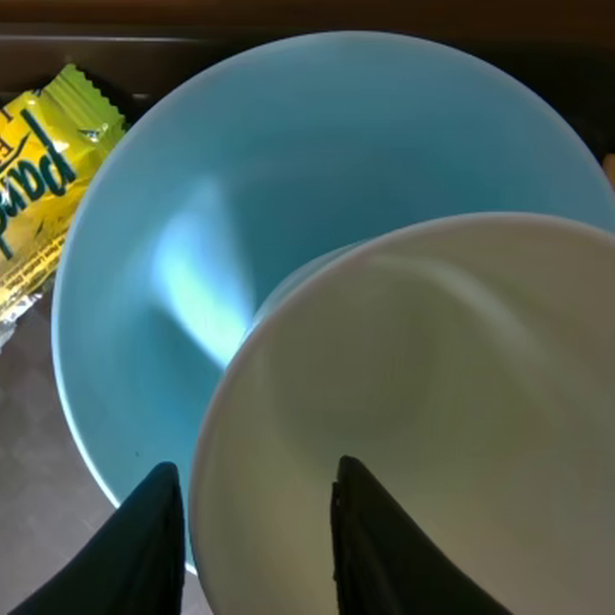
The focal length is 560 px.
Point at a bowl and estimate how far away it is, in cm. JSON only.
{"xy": [349, 135], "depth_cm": 13.0}
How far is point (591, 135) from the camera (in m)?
0.154
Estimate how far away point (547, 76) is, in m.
0.152
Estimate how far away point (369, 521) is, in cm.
7.1
